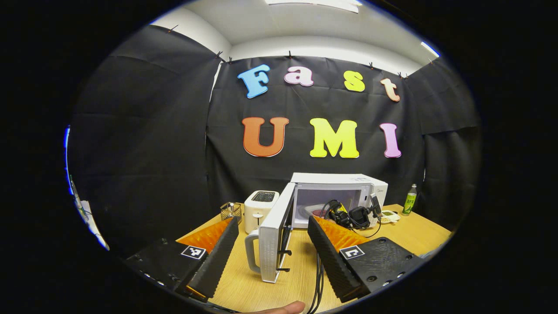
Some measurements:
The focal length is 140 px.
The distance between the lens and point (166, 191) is 25.1 inches.
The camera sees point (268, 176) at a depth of 36.0 inches.
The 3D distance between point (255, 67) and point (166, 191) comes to 50.1 inches.
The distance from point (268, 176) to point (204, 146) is 20.7 inches.
